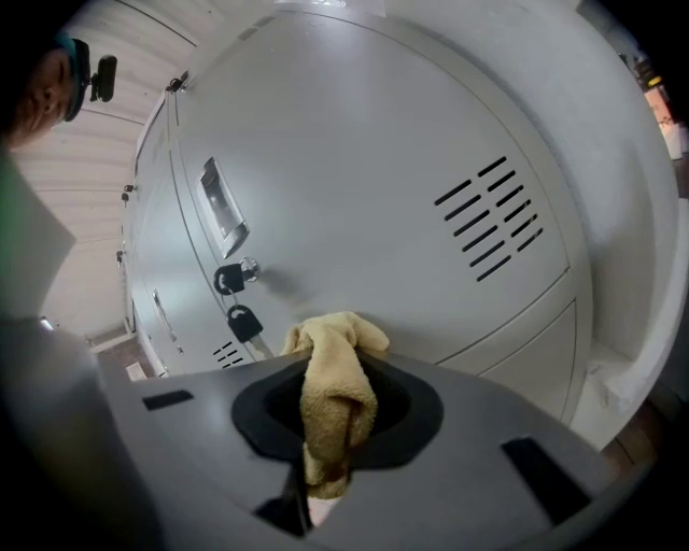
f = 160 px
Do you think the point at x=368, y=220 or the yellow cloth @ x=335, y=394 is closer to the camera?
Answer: That would be the yellow cloth @ x=335, y=394.
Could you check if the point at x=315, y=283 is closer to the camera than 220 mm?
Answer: Yes.
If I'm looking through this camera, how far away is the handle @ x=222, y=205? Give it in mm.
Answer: Maybe 129 mm.
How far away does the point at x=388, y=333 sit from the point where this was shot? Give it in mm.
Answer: Roughly 110 mm.
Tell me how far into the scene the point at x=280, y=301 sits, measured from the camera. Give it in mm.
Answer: 128 mm from the camera.
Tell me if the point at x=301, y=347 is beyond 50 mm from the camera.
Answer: Yes.
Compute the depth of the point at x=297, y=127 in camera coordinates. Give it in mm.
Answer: Somewhere near 100 mm.
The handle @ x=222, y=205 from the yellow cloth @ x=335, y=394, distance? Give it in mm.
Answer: Somewhere around 178 mm.
